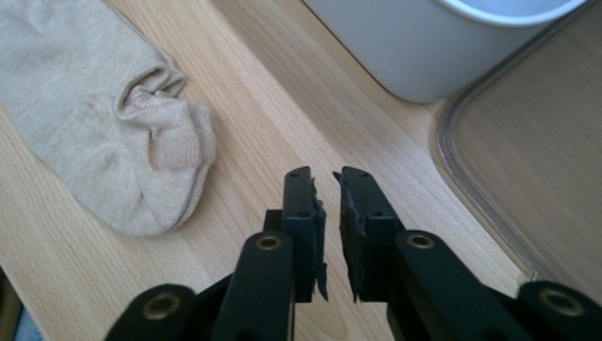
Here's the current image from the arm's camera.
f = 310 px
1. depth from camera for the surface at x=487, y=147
174 mm.
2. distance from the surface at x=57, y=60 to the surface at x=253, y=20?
118 mm.
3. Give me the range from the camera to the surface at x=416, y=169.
171 mm.
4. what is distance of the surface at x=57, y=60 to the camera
181 mm.
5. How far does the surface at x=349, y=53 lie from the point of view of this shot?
184 mm.
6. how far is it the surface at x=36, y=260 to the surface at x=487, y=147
251 mm.
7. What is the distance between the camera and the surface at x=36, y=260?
159 mm.
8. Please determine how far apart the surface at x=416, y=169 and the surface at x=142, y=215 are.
150 mm.
